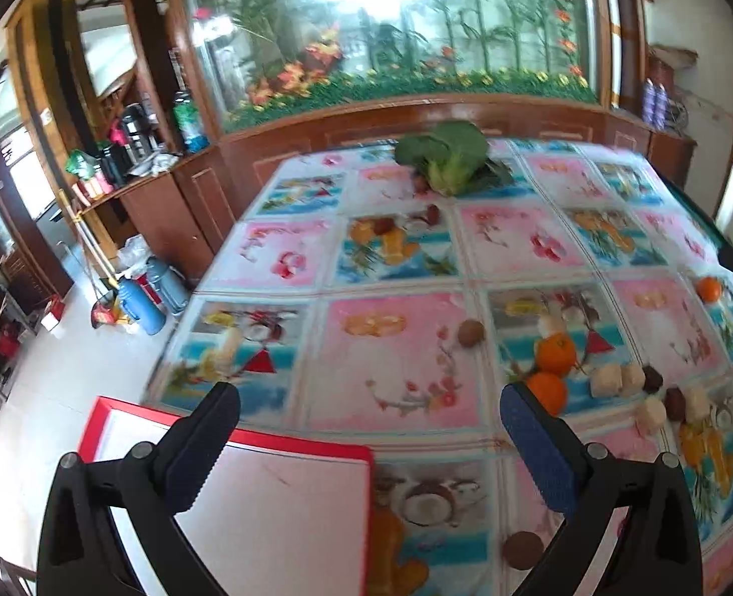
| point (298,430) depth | 20.5 centimetres. |
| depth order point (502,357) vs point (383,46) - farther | Point (383,46). |
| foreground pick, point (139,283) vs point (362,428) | Point (362,428). |
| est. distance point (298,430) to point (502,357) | 16.3 centimetres. |
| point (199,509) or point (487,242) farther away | Point (487,242). |
